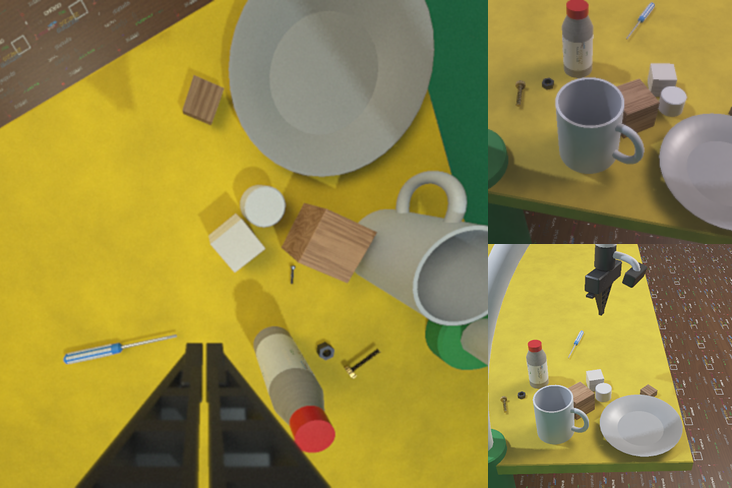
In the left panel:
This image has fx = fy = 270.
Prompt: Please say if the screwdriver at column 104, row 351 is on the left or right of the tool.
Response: left

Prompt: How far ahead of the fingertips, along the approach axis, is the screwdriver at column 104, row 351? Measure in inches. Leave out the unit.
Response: 6.6

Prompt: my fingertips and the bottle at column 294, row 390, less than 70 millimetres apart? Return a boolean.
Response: False

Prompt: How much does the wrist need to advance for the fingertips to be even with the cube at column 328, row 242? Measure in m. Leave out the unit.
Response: 0.131

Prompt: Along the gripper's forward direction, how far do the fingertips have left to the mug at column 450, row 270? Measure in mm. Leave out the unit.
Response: 140

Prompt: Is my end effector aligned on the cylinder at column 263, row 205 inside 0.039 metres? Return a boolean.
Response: False

